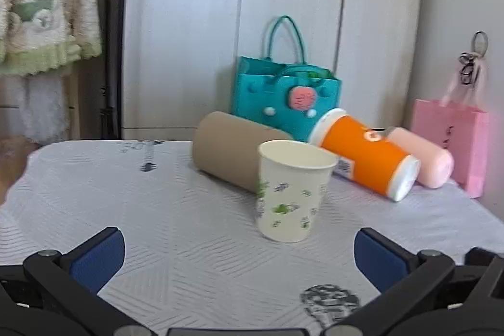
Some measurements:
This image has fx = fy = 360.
Prompt: will need to grip the paper cup at <296, 169>, how wide is it
[cm] Answer in JSON.
Response: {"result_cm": 5.7}

Prompt: Is the teal handbag farther from the camera than the orange cup at <371, 161>, or is it the other way around? Answer in JSON.
Response: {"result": "teal handbag"}

Prompt: length the paper cup at <296, 169> please
[cm] Answer in JSON.
Response: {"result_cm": 9.6}

